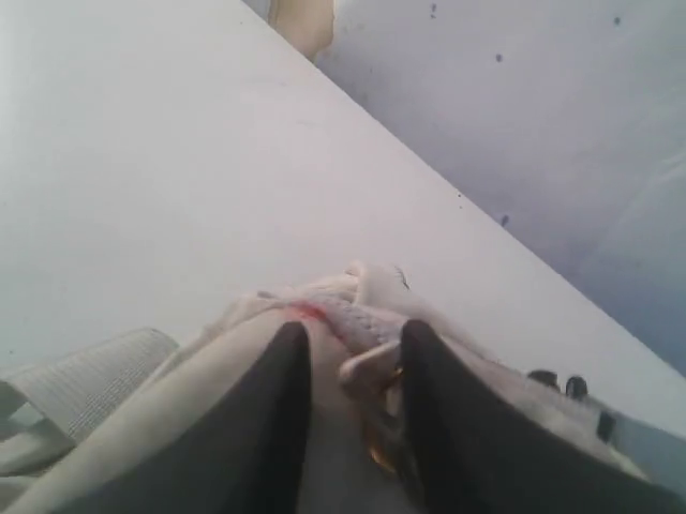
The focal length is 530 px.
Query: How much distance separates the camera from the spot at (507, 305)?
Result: 35.4 cm.
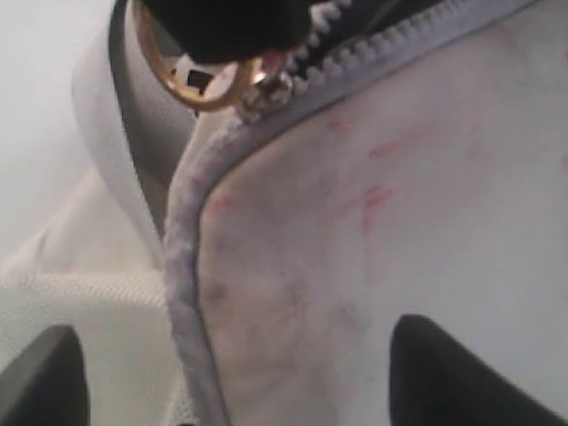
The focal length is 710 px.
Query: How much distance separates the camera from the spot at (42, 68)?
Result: 27.2 cm.
